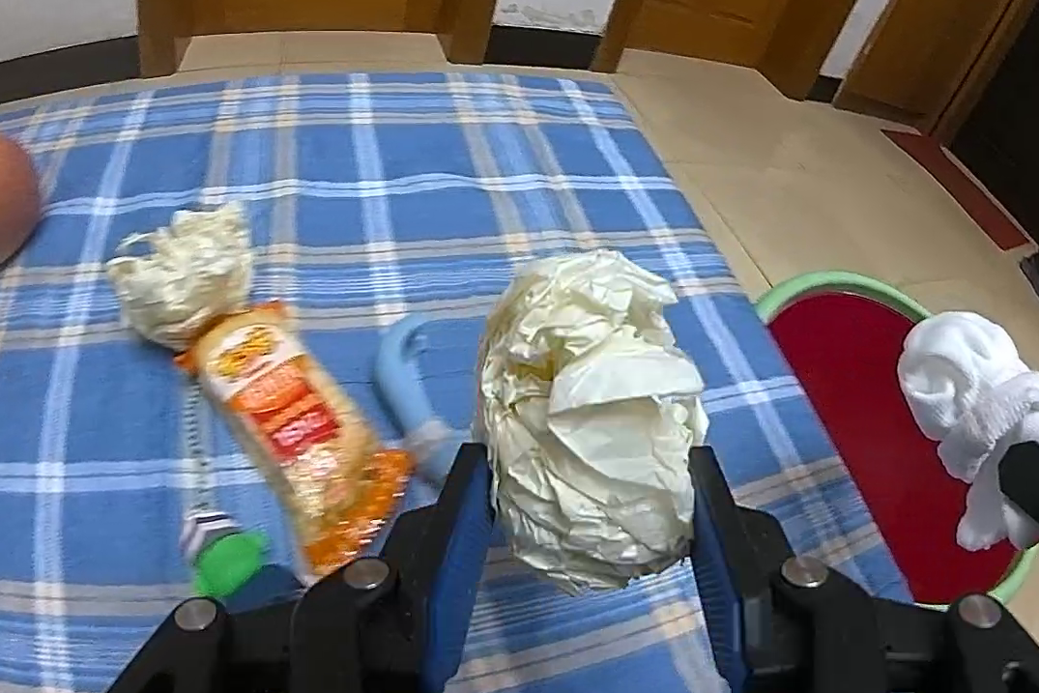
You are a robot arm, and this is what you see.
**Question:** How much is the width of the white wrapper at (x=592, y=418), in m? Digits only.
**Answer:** 0.042

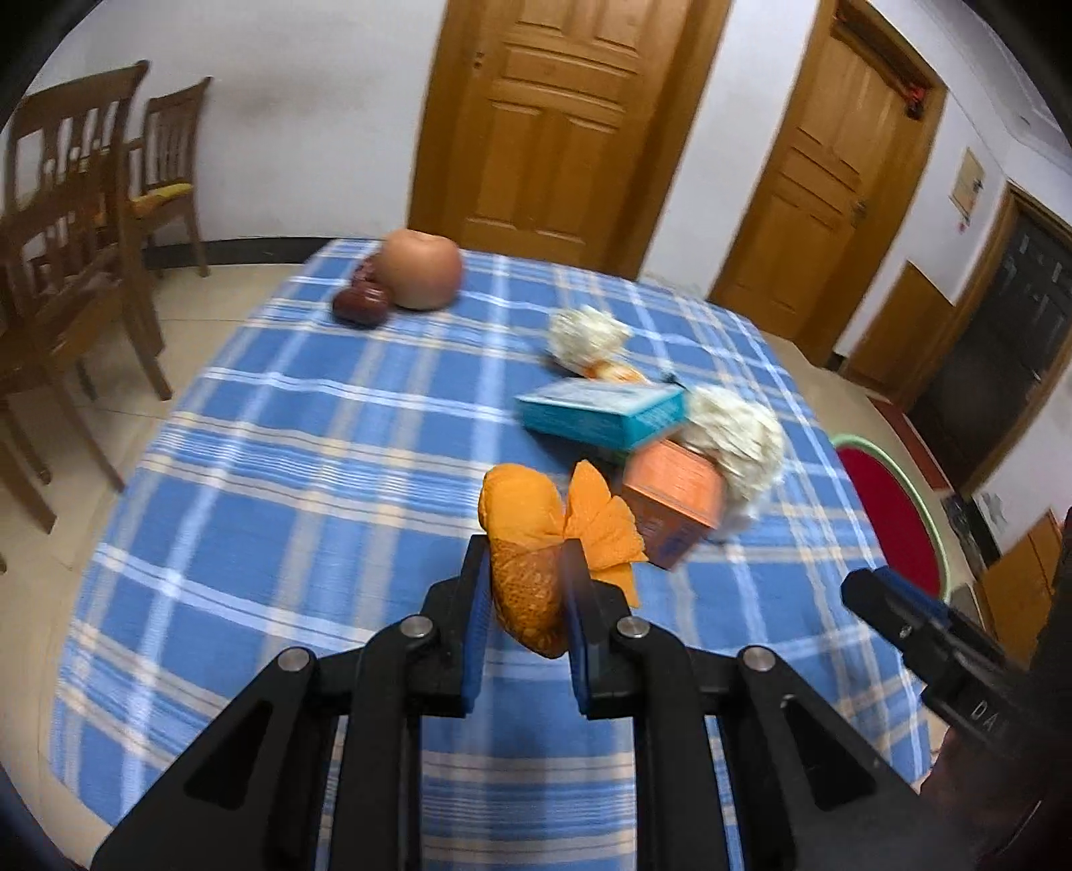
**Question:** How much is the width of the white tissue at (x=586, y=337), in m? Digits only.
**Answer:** 0.051

